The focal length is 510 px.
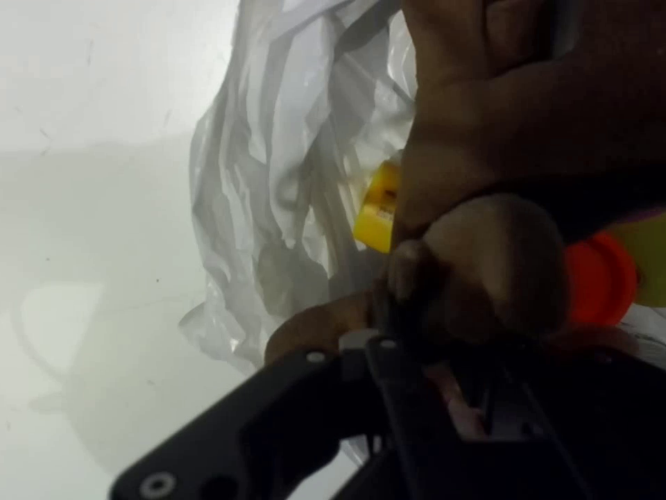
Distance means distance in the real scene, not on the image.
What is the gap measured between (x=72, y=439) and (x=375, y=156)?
0.288 m

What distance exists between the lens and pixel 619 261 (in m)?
0.182

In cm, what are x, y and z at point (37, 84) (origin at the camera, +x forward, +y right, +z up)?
(25.2, -14.7, 8.2)

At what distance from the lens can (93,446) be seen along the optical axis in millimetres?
349

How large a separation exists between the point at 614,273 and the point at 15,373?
35.2cm

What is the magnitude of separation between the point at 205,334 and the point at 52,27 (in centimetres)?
16.3

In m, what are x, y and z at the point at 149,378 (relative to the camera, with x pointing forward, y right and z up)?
(0.315, -0.114, -0.080)

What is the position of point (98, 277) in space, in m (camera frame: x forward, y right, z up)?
(0.292, -0.135, -0.016)

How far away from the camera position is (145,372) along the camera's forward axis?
313mm

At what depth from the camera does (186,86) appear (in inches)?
9.46

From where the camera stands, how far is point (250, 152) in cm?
19.3

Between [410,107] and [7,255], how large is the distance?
24.5cm

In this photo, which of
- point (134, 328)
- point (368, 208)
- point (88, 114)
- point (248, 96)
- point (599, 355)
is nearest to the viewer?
point (599, 355)

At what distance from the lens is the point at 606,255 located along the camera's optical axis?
0.184m

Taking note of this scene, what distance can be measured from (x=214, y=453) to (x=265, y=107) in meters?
0.130

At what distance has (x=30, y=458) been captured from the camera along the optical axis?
36.6 centimetres

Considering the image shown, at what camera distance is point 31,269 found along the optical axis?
0.298 metres

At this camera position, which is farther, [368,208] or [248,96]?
[368,208]

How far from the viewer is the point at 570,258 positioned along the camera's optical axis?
190mm

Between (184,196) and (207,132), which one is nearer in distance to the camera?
(207,132)

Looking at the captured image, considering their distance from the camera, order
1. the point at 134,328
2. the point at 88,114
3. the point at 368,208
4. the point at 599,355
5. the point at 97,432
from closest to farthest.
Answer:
the point at 599,355, the point at 368,208, the point at 88,114, the point at 134,328, the point at 97,432

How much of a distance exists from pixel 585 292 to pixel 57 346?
0.982 ft

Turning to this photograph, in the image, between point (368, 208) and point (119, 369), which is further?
point (119, 369)
